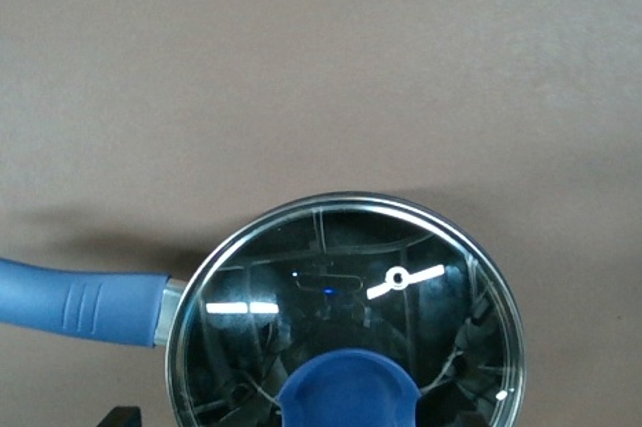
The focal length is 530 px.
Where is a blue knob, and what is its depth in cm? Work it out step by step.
Pixel: (348, 402)
Opposite edges: (283, 423), (415, 420)
Span in the image = sqrt((415 - 283)**2 + (423 - 420)**2) = 132 px
Real span ~ 5.1 cm
Distance = focal length * real span / span in the image = 530 * 5.1 / 132 = 20.5 cm
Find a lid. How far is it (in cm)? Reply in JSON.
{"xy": [336, 272], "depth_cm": 26.1}
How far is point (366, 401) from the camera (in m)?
0.209
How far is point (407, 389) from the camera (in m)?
0.204
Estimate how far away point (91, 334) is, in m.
0.250
